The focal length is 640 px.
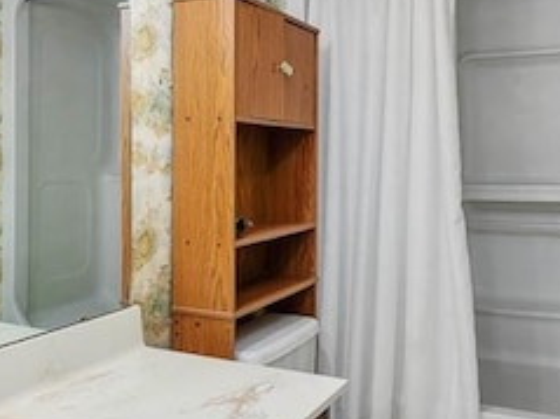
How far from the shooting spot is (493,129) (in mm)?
2666

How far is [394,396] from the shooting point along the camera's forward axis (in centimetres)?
209

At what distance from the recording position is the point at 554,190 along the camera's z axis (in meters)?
2.56

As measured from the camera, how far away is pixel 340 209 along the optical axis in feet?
7.12

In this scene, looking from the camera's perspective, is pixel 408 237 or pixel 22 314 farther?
pixel 408 237

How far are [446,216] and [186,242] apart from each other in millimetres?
833

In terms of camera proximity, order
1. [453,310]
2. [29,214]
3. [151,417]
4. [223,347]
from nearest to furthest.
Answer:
[151,417] → [29,214] → [223,347] → [453,310]

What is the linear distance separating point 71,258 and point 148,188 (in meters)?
0.29

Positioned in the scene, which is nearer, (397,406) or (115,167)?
(115,167)

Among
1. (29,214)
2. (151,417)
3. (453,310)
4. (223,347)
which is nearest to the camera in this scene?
(151,417)

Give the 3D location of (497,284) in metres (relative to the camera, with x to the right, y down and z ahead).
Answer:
(0.92, 0.31, 2.72)

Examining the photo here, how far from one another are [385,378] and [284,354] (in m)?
0.43

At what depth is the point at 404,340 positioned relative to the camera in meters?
2.09

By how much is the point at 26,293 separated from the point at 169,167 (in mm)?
531

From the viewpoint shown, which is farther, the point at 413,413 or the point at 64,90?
the point at 413,413

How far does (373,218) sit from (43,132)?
1156 mm

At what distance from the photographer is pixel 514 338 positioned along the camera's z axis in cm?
271

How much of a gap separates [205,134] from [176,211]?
8.5 inches

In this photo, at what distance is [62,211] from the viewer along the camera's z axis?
1378mm

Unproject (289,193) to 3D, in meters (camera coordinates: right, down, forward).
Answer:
(0.03, -0.06, 2.08)

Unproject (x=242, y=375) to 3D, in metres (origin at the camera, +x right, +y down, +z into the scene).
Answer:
(-0.08, 0.33, 1.30)

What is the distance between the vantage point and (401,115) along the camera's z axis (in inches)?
81.1

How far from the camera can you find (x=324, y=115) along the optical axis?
218 cm
